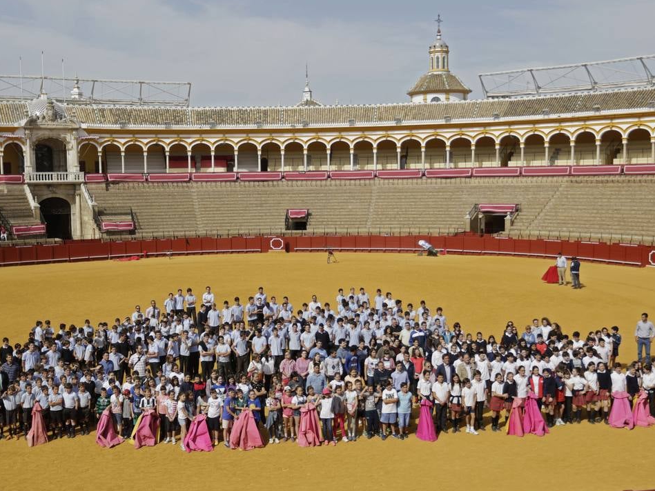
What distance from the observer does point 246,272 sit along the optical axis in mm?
33984

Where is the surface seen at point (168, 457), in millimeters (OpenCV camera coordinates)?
(-2847, 3805, 12277)

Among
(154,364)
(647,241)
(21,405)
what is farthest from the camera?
(647,241)

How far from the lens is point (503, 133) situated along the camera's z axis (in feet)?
179

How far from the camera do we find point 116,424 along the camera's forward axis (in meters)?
13.1

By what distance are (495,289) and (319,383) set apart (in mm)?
16206

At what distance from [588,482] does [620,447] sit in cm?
182

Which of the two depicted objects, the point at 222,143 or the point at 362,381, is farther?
the point at 222,143

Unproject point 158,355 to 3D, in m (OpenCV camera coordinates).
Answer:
(-3.84, 2.50, 15.54)

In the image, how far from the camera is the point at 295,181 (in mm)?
54257

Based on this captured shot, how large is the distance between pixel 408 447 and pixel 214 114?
50.4 meters

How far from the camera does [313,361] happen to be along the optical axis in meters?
14.2

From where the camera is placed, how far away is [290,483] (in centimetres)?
1118

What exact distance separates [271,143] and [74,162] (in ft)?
56.6

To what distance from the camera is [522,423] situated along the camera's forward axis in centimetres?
1327

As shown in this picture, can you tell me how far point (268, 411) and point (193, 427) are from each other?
1566 mm

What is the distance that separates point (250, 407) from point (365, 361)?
327cm

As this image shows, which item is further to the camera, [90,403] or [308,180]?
[308,180]

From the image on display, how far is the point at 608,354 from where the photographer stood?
15.2 metres

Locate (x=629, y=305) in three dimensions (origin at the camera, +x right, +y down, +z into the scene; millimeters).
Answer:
(10945, 2165, 25341)

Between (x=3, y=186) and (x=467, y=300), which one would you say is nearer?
(x=467, y=300)

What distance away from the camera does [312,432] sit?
12800mm

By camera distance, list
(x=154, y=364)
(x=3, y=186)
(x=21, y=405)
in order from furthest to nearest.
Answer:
(x=3, y=186) > (x=154, y=364) > (x=21, y=405)
